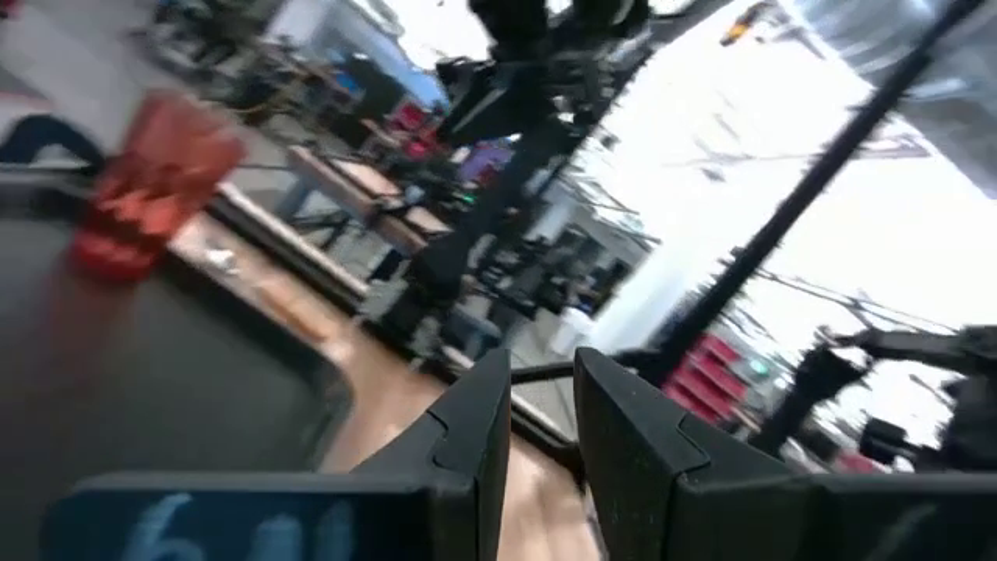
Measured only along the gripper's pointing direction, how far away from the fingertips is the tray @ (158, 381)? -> ~23.6 cm
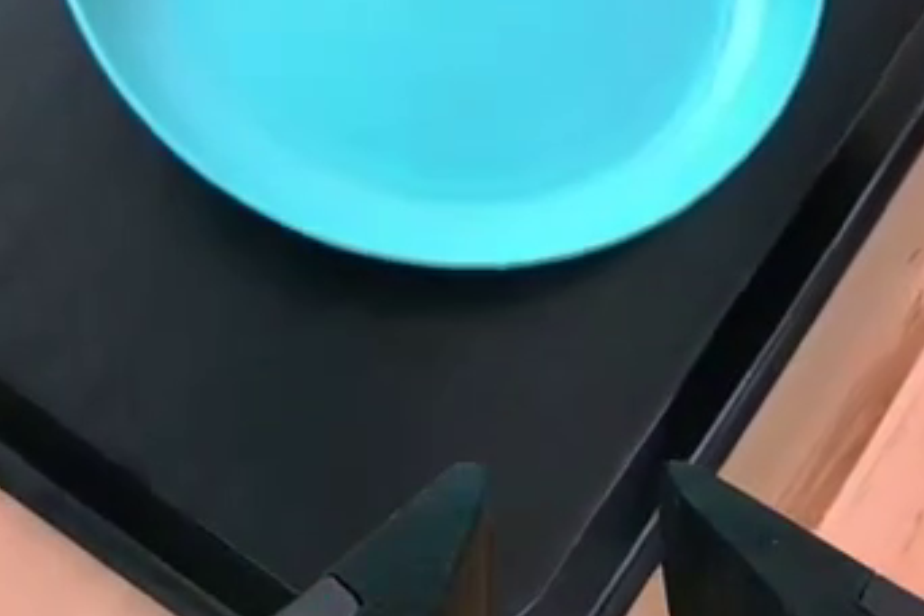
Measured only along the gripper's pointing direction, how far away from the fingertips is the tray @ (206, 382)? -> ~16.2 cm
